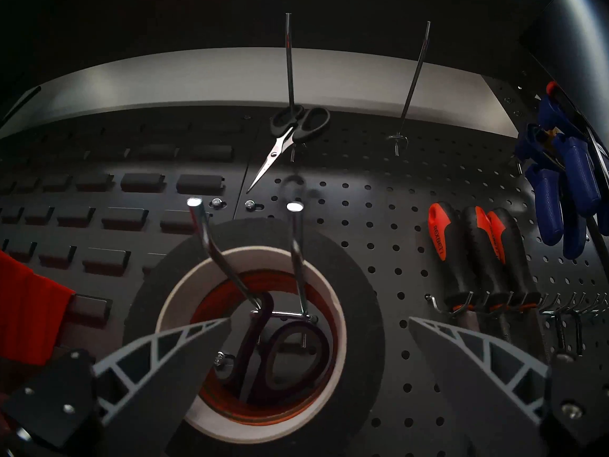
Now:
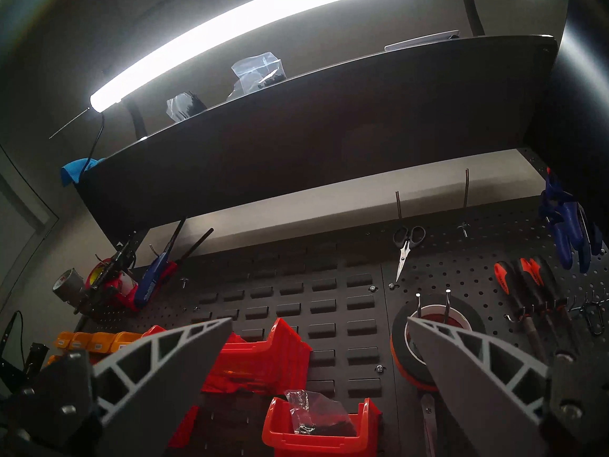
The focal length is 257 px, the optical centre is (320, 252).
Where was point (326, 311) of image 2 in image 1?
[126, 228]
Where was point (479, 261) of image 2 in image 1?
[408, 197]
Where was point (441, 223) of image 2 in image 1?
[365, 128]
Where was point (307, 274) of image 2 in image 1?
[125, 163]
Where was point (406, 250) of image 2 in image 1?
[286, 141]
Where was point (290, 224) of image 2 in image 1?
[164, 103]
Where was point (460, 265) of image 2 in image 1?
[374, 195]
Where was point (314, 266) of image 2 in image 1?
[141, 152]
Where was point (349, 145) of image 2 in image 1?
out of view
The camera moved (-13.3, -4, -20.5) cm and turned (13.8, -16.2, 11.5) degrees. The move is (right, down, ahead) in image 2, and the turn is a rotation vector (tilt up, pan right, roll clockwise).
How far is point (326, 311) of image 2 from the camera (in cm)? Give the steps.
Same point in image 1: (126, 228)
Lens distortion: too large to triangulate
Depth by eye ≈ 49.2 cm
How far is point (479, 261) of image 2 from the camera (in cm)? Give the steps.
Same point in image 1: (408, 197)
Lens distortion: too large to triangulate
Depth by eye ≈ 46.0 cm
